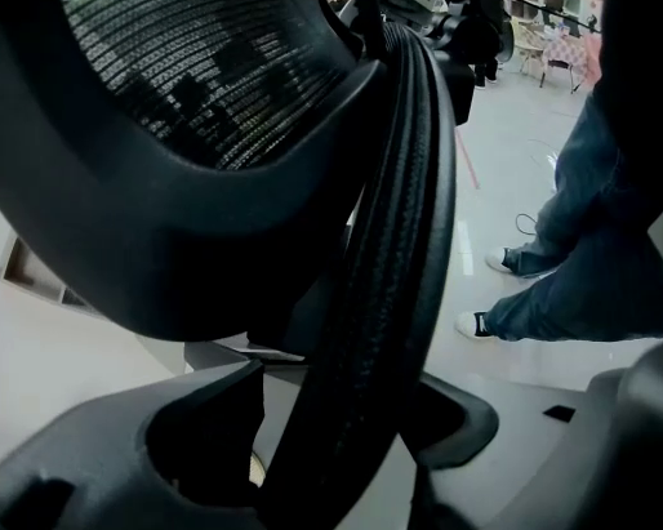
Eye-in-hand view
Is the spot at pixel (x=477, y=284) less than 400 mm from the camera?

No

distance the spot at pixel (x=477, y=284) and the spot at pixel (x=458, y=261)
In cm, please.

~16.0 cm

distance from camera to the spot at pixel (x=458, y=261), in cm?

~94.6 cm

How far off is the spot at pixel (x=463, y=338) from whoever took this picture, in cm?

~77.5 cm

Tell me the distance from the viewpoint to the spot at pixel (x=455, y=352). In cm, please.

~75.3 cm

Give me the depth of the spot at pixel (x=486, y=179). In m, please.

~1.064 m

